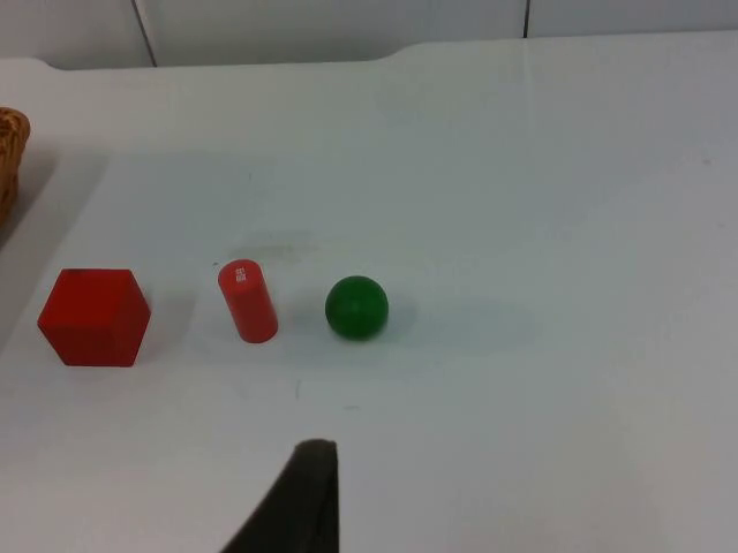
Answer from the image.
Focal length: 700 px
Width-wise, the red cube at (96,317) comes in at 7.3 centimetres.
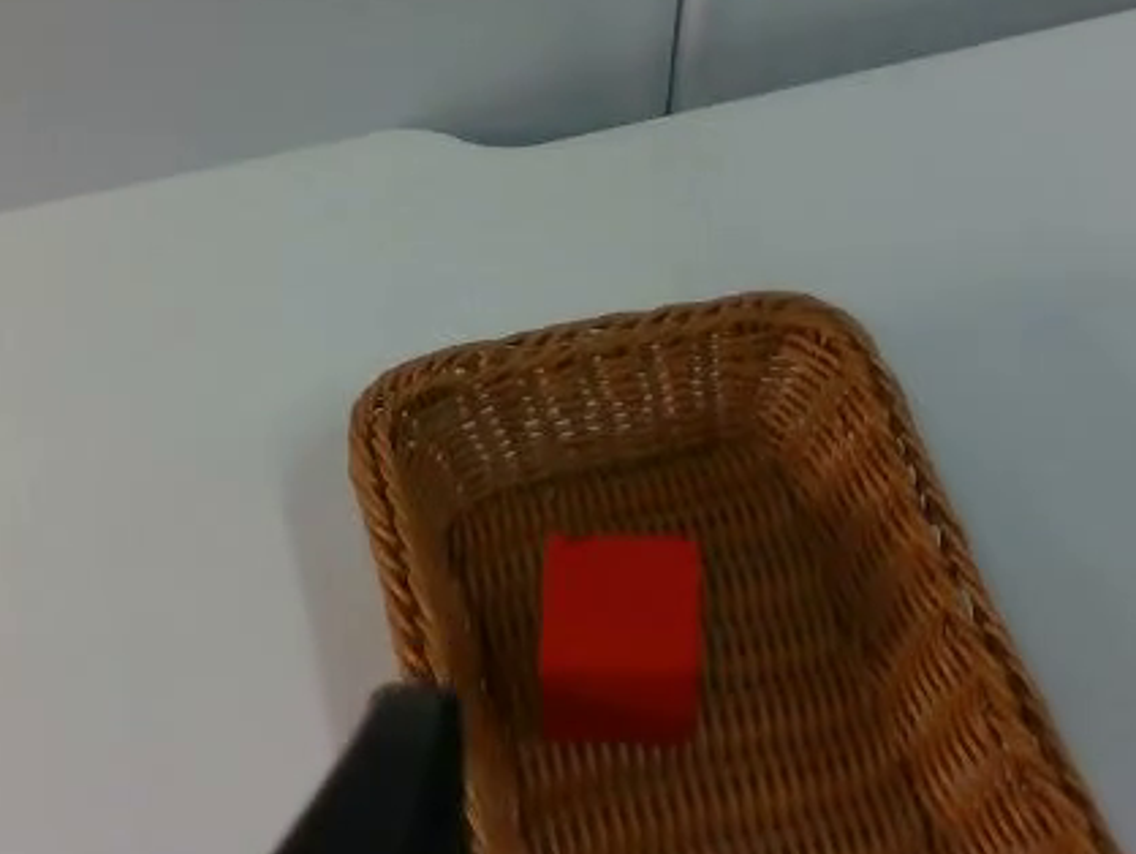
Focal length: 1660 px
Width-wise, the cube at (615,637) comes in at 5.0 centimetres.
